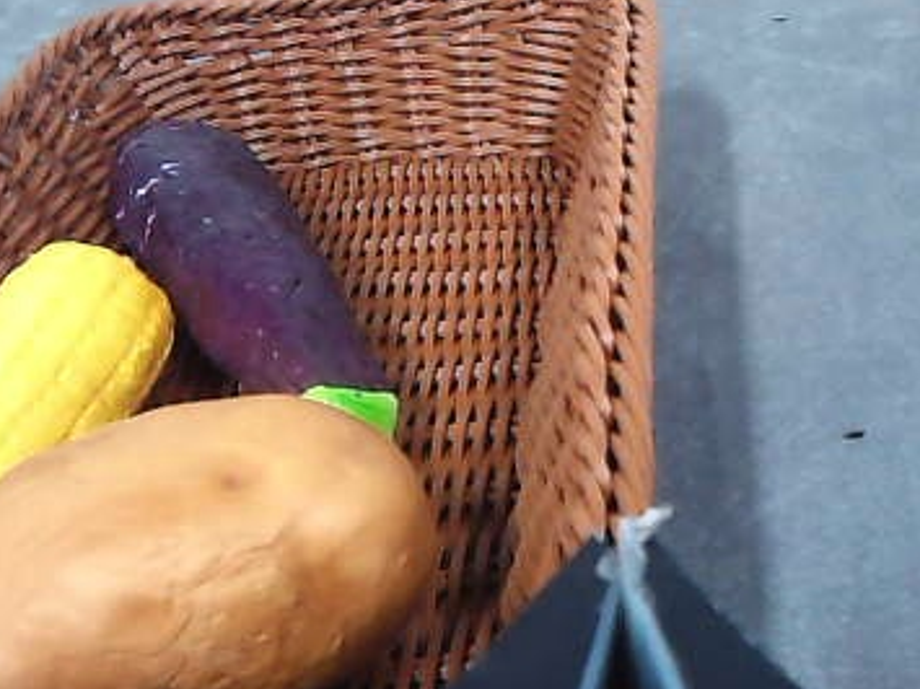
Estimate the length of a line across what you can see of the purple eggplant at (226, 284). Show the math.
Real span ≈ 4.1 cm
Edge pixels: (179, 319), (305, 228)
Apparent span = √((305 - 179)² + (319 - 228)²) = 155 px
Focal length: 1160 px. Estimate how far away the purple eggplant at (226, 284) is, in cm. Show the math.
Depth = focal length · real span / apparent span = 1160 · 4.1 / 155 = 30.7 cm
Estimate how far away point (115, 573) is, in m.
0.190
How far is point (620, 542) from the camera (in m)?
0.125
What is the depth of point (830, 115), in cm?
40.8
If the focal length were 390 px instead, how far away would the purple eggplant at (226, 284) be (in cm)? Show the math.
Depth = focal length · real span / apparent span = 390 · 4.1 / 155 = 10.3 cm
